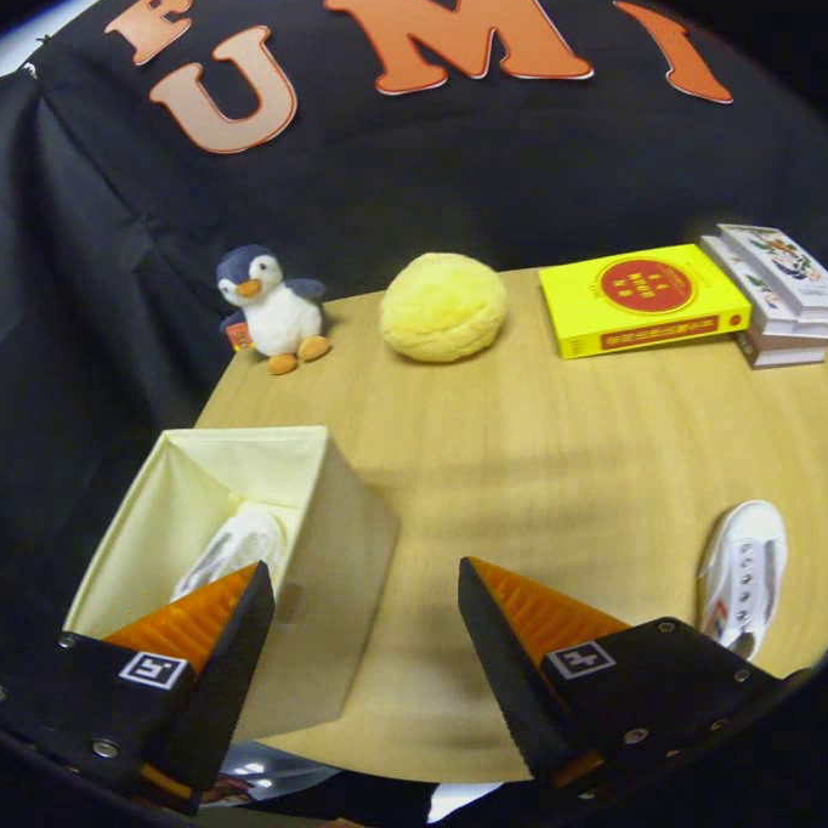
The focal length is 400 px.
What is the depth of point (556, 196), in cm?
48.6
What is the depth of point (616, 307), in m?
0.387
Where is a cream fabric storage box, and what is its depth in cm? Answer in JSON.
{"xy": [345, 525], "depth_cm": 26.4}
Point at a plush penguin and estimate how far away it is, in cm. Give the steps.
Pixel: (276, 306)
Edges: (234, 313), (319, 303)
Apparent size = √((319 - 234)² + (313 - 303)²) = 86 px
True size ≈ 12.9 cm
Depth = focal length × true size / apparent size = 400 × 12.9 / 86 = 60.0 cm
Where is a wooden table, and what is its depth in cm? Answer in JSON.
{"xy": [576, 464], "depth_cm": 33.9}
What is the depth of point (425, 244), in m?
0.652
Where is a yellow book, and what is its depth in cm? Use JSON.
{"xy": [642, 298], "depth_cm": 37.2}
